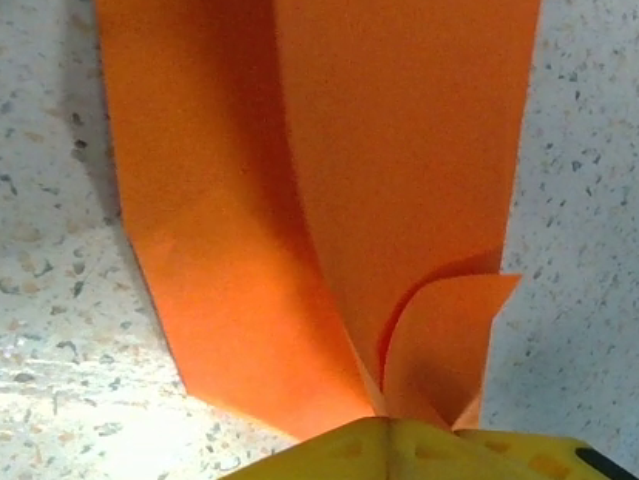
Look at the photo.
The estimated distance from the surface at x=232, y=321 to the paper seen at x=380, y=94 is 0.06 m.
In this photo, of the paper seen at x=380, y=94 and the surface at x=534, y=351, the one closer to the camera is the paper seen at x=380, y=94.
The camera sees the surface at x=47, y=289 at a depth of 0.11 m.
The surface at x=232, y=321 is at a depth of 0.13 m.
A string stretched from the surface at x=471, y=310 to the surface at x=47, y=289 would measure 0.10 m.
